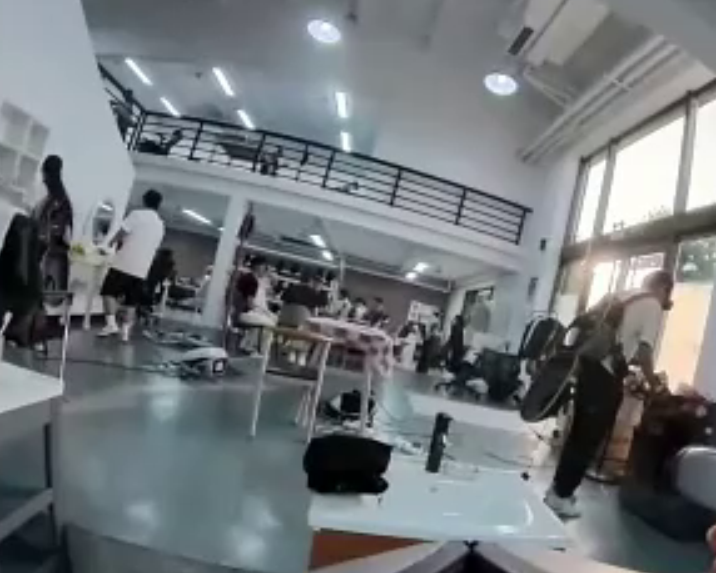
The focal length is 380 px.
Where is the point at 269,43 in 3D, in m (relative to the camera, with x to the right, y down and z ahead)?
(-1.751, -4.277, 6.541)

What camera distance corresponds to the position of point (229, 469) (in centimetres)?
183.6

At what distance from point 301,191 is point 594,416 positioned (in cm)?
606.9

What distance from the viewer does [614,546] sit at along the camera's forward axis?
1364mm

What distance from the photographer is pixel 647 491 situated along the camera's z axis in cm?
173.1

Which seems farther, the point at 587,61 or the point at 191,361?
the point at 587,61

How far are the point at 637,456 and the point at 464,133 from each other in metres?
6.482

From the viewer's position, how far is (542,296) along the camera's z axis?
584.1 centimetres

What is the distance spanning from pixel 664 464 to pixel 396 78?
719.3 centimetres

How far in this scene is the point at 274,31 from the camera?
6.419 metres

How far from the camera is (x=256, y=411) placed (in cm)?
228.4

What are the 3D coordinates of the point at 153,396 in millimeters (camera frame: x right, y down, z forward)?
(-1521, 741, 2697)

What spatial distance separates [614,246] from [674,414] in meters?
3.444

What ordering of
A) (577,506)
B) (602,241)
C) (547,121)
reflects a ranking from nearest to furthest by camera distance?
(577,506) → (602,241) → (547,121)

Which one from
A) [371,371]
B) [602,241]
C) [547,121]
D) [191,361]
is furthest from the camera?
[547,121]

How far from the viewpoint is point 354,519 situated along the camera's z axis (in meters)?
0.704

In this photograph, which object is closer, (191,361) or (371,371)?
(371,371)

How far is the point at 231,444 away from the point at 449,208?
19.518ft

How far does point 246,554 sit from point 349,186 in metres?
6.536

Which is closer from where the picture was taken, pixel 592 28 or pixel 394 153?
pixel 592 28

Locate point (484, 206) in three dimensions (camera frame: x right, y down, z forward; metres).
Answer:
(2.352, -1.608, 7.025)

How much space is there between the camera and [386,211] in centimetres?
686.6

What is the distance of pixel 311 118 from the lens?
285.46 inches
